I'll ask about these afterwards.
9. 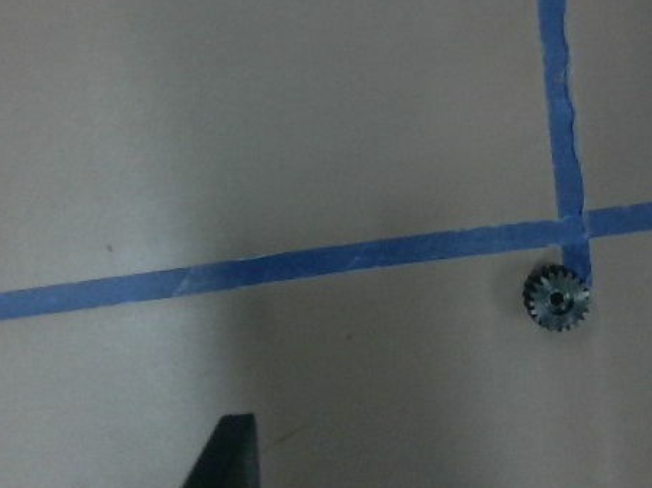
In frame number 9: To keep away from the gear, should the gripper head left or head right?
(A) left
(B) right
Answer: A
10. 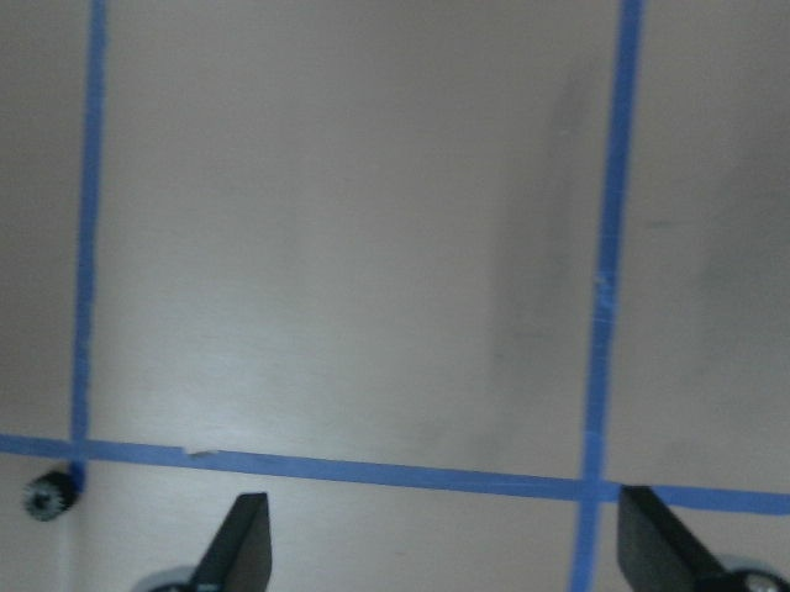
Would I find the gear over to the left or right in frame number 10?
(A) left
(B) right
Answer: A
